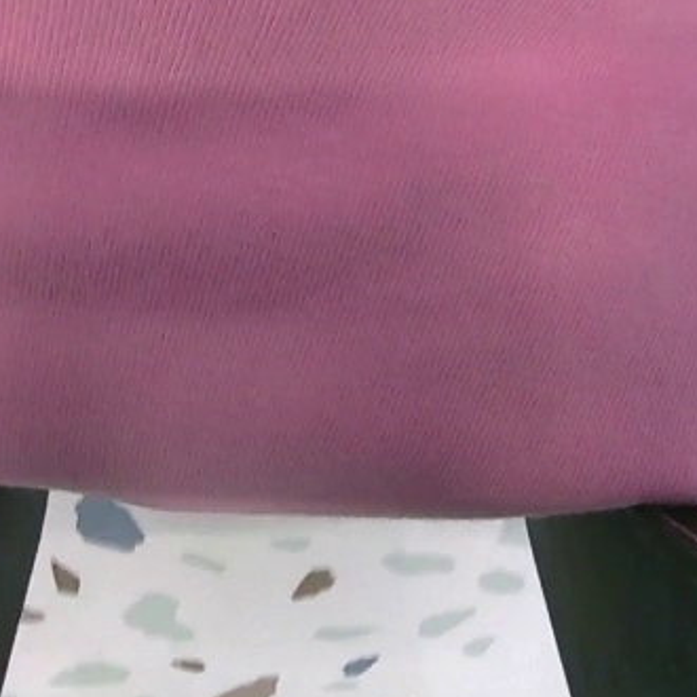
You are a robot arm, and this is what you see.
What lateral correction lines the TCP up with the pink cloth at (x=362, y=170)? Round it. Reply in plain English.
From here, 1 centimeter right.
